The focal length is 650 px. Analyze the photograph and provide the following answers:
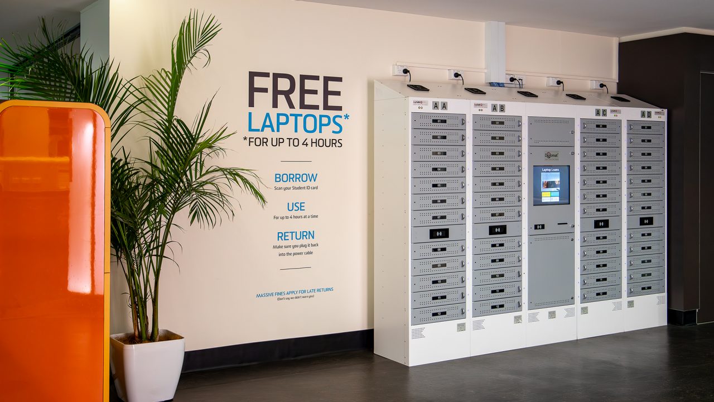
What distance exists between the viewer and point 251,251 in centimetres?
509

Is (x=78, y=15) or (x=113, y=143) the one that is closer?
(x=113, y=143)

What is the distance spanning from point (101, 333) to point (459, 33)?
4.10 meters

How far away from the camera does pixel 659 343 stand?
5.78 meters

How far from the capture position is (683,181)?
6.39m

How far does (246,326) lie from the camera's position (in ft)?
16.7

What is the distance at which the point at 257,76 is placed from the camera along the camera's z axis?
5090mm

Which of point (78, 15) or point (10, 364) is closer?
point (10, 364)

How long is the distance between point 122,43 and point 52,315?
83.3 inches

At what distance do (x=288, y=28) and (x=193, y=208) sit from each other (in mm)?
1733

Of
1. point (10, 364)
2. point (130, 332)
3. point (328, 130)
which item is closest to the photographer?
point (10, 364)

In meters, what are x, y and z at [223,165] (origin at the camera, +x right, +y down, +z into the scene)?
(-1.02, -0.27, 4.97)

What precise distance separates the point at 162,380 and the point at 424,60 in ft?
11.4

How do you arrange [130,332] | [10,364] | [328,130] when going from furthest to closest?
1. [328,130]
2. [130,332]
3. [10,364]

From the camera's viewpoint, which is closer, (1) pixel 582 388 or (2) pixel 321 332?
(1) pixel 582 388

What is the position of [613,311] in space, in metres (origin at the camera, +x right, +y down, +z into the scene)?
(2.43, 1.04, 6.14)

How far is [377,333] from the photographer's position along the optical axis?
546cm

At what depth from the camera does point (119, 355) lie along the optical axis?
4.14 meters

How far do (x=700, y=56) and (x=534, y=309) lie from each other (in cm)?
310

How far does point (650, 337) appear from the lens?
5.99m

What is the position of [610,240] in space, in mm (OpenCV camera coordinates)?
(2391, 376, 6133)

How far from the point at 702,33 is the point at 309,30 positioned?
4.01 m

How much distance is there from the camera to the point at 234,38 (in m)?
5.01
